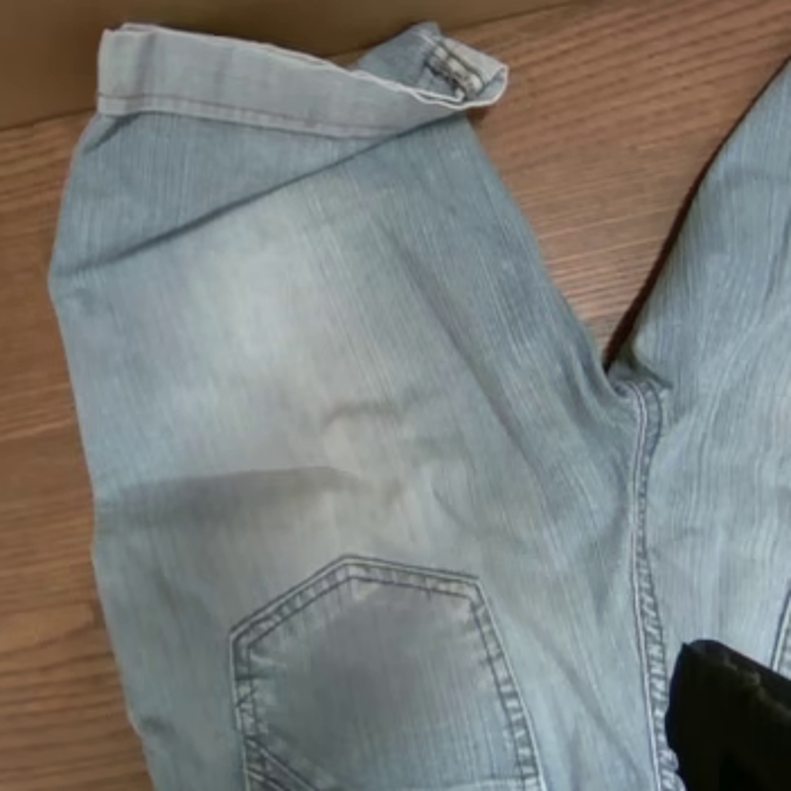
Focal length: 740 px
How far from the camera would you say the denim located at x=436, y=517 is? Reply in plain English. -> Somewhere near 0.348 metres.
right shift needed to reach the denim located at x=436, y=517? True or false? -> True
